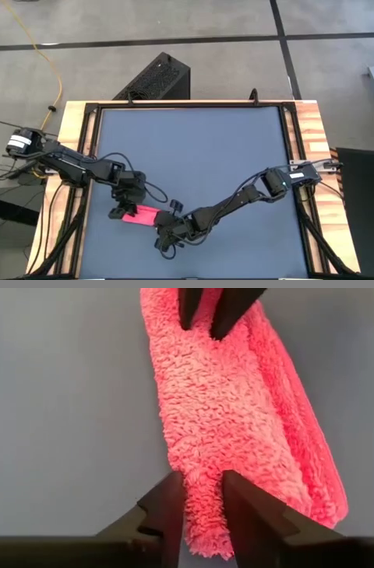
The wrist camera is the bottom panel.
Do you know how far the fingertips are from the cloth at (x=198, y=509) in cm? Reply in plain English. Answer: That's about 1.1 centimetres.
